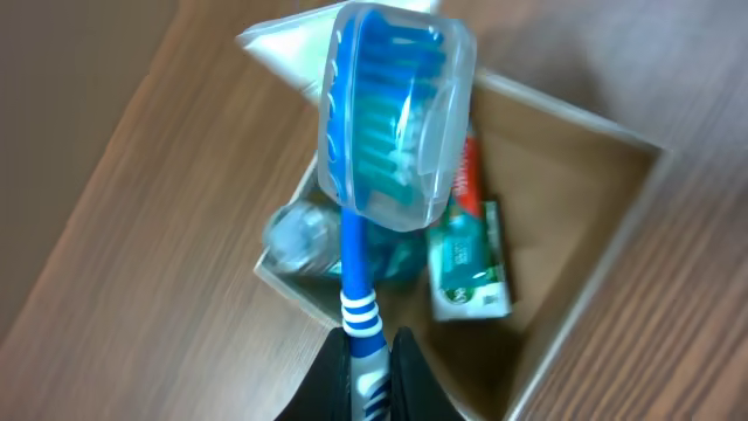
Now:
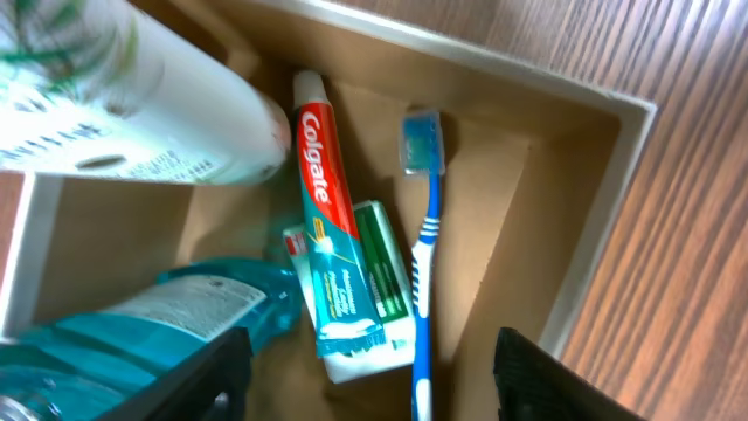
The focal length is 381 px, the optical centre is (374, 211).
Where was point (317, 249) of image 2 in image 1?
[450, 222]
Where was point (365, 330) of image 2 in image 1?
[473, 279]
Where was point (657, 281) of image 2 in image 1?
[698, 306]
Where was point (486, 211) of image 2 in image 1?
[568, 228]
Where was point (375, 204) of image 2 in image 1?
[492, 205]
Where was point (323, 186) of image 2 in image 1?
[464, 184]
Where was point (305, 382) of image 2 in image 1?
[413, 324]
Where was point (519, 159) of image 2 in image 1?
[598, 197]
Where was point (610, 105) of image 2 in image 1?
[646, 151]
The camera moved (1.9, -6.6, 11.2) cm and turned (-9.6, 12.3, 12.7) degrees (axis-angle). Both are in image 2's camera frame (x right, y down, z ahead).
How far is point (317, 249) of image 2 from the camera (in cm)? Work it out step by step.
Same point in image 1: (450, 222)
Lens distortion: small
With the camera's turn undone = (450, 222) rotated by (9.6, -12.3, -12.7) degrees = (362, 151)
Parallax in y = 151 - 249 = -98 px
Pixels from centre = 151 - 211 = -60 px
Depth = (focal length * move down - pixels from centre * move ahead) / parallax = (381 * (-6.6) - (-60) * 11.2) / (-98) = (-2514.6 - (-672)) / (-98) = -1842.6 / (-98) = 18.8 cm
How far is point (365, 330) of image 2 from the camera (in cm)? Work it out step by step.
Same point in image 1: (473, 279)
Lens distortion: small
With the camera's turn undone = (473, 279) rotated by (9.6, -12.3, -12.7) degrees = (394, 200)
Parallax in y = 200 - 330 = -130 px
Pixels from centre = 200 - 211 = -11 px
Depth = (focal length * move down - pixels from centre * move ahead) / parallax = (381 * (-6.6) - (-11) * 11.2) / (-130) = (-2514.6 - (-123.2)) / (-130) = -2391.4 / (-130) = 18.4 cm
